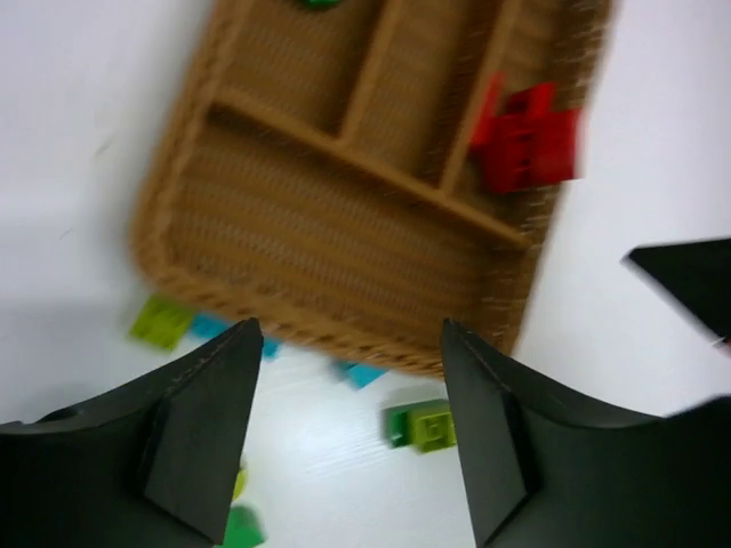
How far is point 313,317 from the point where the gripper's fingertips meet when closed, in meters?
0.17

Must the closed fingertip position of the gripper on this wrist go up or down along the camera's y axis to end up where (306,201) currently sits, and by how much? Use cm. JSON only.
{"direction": "up", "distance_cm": 7.4}

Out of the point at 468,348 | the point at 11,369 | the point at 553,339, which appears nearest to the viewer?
the point at 468,348

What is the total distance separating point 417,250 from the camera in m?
0.38

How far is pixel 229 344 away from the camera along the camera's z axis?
0.12m

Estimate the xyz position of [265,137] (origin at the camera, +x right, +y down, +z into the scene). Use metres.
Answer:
(-0.073, -0.096, 0.313)

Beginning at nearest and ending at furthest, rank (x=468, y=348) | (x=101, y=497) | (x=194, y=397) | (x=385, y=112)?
(x=101, y=497), (x=194, y=397), (x=468, y=348), (x=385, y=112)

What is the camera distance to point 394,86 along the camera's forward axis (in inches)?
14.33

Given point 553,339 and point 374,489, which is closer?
point 374,489

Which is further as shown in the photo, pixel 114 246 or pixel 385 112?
pixel 385 112

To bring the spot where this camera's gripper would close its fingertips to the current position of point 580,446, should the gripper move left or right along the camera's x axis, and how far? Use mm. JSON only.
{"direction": "right", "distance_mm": 32}

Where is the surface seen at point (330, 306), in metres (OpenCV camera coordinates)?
(-0.031, 0.025, 0.352)

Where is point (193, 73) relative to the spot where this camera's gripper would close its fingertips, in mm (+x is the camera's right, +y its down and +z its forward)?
(-96, -136, 110)

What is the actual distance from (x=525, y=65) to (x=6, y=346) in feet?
1.53

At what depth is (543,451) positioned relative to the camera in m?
0.07

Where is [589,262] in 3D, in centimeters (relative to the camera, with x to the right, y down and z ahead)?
(23.1, -1.3, 46.7)

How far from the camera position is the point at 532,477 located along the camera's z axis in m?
0.07

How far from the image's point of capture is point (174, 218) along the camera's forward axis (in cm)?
30.3

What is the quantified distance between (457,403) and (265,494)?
27.9cm

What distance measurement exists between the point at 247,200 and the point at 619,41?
433 mm

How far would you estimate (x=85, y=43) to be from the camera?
0.29m

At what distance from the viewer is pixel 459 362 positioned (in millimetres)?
122

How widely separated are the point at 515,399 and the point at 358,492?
33.7 cm

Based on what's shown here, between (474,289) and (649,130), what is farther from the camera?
(649,130)

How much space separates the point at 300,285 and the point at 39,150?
0.19 metres

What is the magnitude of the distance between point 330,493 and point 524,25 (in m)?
0.45

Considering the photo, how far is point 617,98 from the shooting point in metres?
0.47
